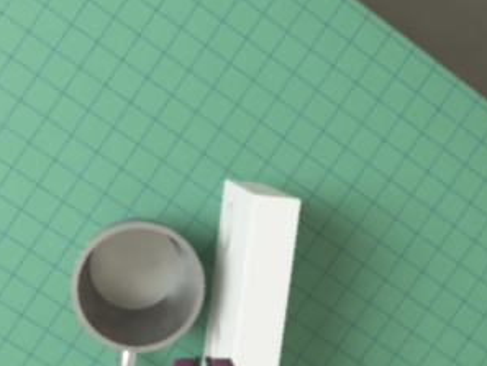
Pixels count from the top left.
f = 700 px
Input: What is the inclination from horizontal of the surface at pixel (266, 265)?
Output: 0 deg
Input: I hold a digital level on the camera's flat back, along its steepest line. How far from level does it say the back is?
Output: 12 deg
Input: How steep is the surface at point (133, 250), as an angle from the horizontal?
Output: 0 deg
